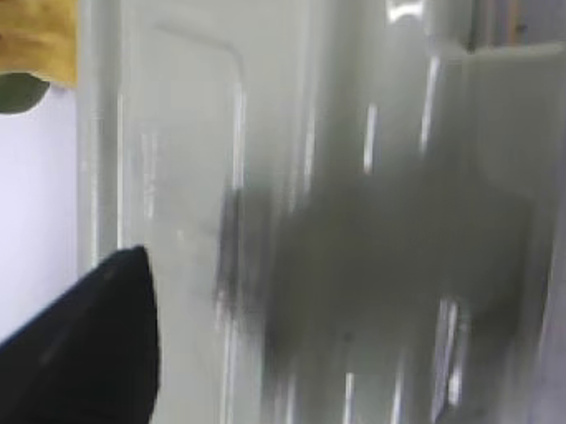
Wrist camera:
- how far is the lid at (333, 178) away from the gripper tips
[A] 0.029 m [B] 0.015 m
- A
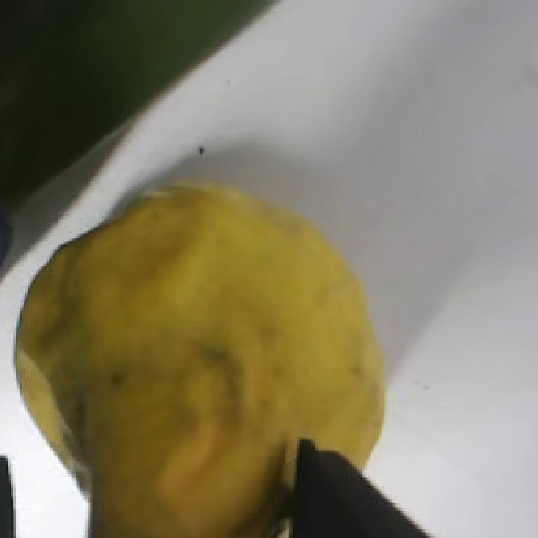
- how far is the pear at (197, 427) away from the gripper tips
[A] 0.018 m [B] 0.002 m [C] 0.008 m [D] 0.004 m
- A
